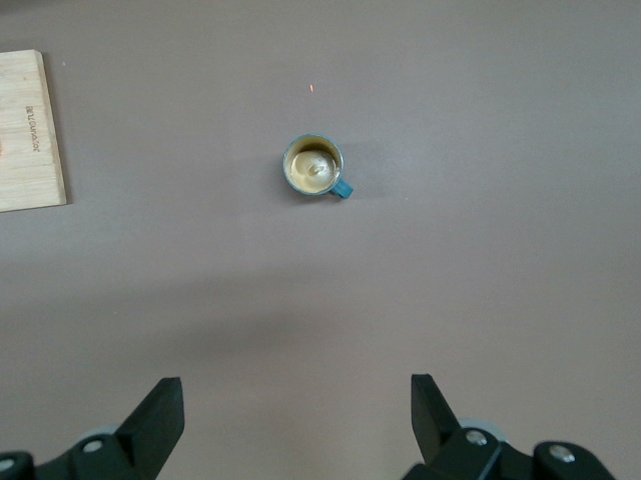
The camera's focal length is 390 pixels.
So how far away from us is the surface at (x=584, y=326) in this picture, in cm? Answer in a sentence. The camera is separated from the surface at (x=584, y=326) by 64.3 cm.
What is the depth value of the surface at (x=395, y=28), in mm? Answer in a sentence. In this image, the depth of the surface at (x=395, y=28) is roughly 604 mm.
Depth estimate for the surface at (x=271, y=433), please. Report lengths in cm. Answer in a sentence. The surface at (x=271, y=433) lies at roughly 66.5 cm from the camera.
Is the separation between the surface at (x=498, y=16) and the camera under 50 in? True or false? True
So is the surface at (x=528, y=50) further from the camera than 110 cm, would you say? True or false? False
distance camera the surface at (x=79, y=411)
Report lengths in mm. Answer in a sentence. The surface at (x=79, y=411) sits 664 mm from the camera.
